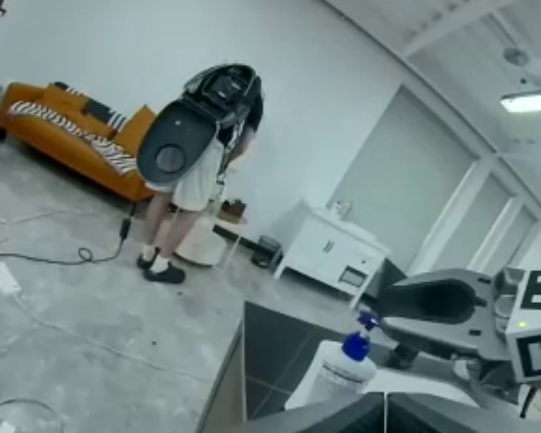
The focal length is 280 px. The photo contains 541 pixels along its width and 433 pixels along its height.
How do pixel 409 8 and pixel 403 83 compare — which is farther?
pixel 403 83

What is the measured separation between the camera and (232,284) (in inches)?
90.84

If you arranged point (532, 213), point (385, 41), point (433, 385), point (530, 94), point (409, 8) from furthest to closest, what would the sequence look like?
point (532, 213) > point (385, 41) > point (409, 8) > point (530, 94) > point (433, 385)

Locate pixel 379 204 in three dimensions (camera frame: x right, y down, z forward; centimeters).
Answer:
(130.9, -17.2, 329.0)

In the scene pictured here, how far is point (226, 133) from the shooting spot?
5.660ft

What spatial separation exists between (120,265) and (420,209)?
3.29 m

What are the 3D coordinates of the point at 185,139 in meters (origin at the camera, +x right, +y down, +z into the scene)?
(-0.454, -0.404, 1.563)

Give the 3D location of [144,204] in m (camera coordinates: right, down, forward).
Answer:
(-1.271, -0.135, 2.981)

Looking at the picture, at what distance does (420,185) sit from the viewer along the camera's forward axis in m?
3.26

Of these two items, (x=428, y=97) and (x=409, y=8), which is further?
(x=428, y=97)

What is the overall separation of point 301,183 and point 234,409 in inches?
114.99

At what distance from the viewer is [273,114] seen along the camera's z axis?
3.04 meters

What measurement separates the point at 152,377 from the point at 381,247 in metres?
2.49

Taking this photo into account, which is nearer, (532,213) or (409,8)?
(409,8)

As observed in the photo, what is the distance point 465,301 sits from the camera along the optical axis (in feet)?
0.71

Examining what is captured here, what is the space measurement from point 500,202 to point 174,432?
462.5cm

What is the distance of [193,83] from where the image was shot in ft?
5.18

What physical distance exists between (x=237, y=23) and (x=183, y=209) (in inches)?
85.88

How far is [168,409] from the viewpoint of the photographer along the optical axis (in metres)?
1.03

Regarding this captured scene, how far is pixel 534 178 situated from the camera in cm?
294.8

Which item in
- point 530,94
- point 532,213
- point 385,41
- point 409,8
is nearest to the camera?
point 530,94

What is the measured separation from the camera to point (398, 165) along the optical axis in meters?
3.19

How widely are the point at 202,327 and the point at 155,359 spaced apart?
1.308ft
